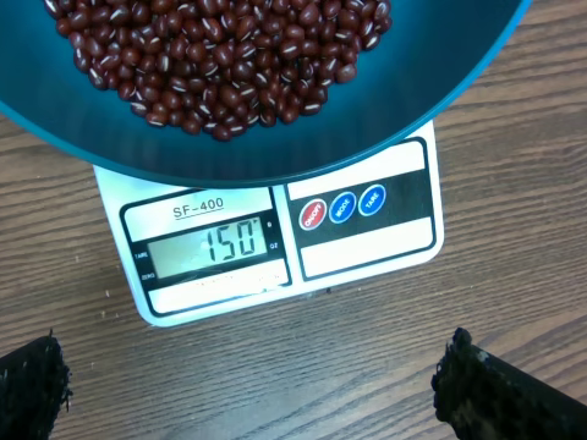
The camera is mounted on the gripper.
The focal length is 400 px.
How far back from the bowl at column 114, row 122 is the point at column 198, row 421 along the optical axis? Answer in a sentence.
Taking the bowl at column 114, row 122 as the reference, the point at column 198, row 421 is farther away by 8.1 centimetres.
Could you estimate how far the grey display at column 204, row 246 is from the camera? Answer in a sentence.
Looking through the camera, the grey display at column 204, row 246 is about 18.0 centimetres away.
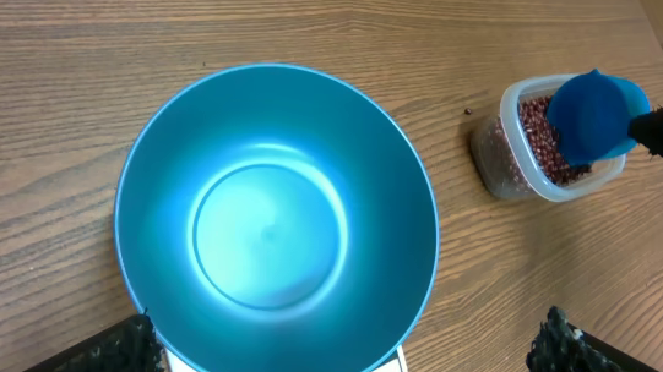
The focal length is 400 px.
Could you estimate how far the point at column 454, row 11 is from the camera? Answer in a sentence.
Looking through the camera, the point at column 454, row 11 is about 46.2 centimetres away.
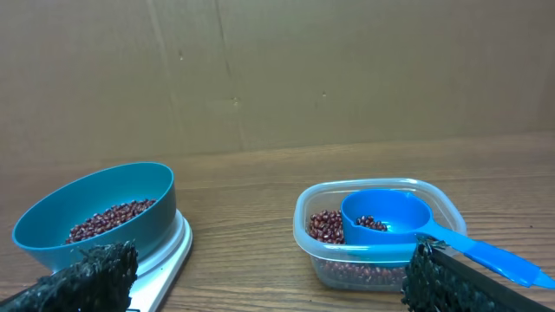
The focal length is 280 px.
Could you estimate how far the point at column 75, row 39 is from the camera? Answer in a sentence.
Looking through the camera, the point at column 75, row 39 is about 59.8 centimetres away.
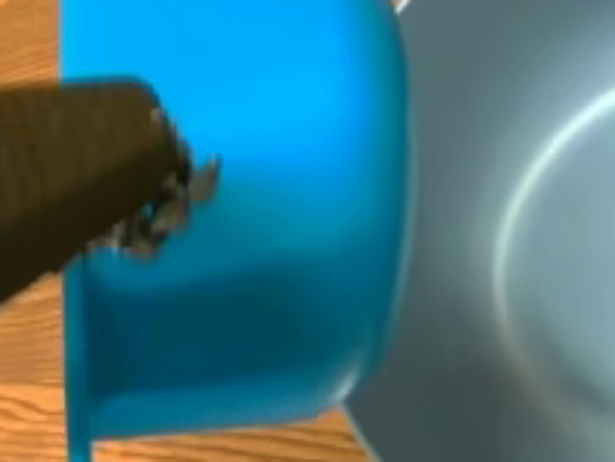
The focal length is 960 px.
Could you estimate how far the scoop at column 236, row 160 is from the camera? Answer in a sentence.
Looking through the camera, the scoop at column 236, row 160 is about 12.8 centimetres away.
